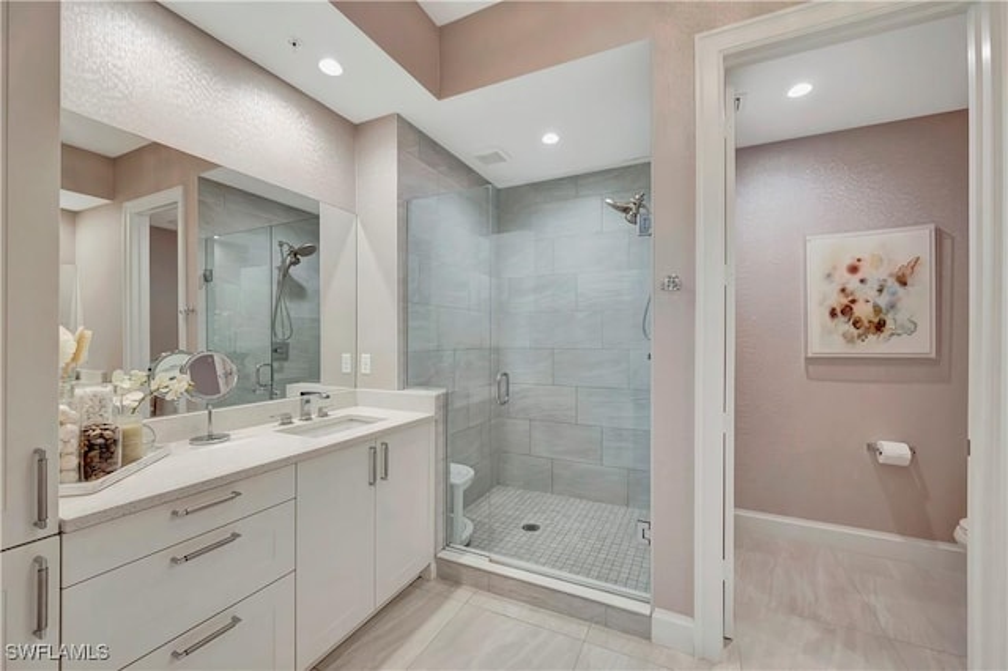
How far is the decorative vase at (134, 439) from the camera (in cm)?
130.4
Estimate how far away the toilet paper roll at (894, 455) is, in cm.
227.7
